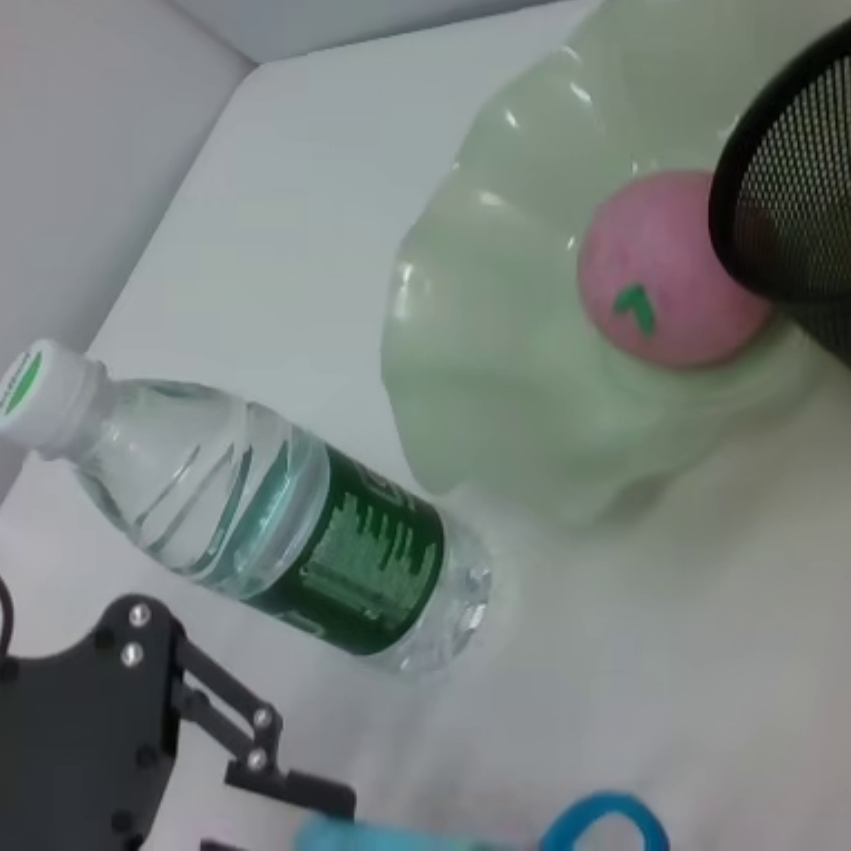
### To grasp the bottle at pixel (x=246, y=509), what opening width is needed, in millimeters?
58 mm

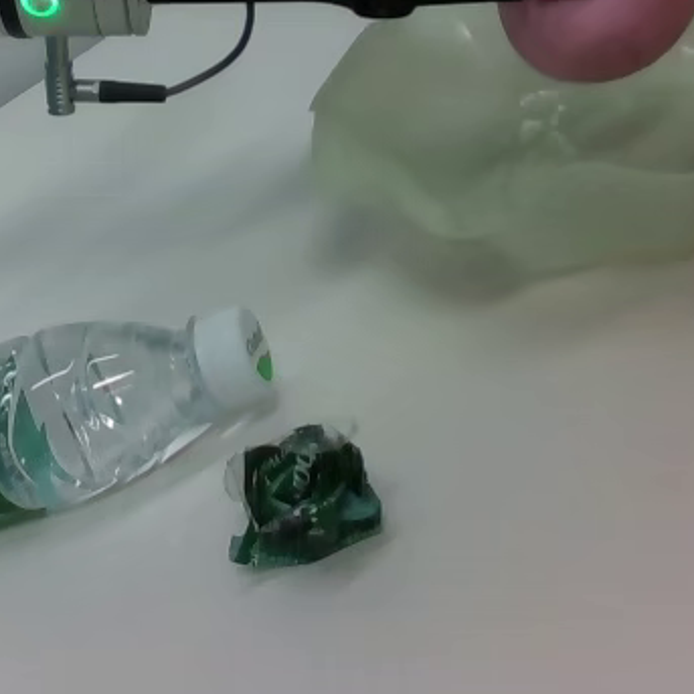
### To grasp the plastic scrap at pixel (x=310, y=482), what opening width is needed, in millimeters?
38 mm

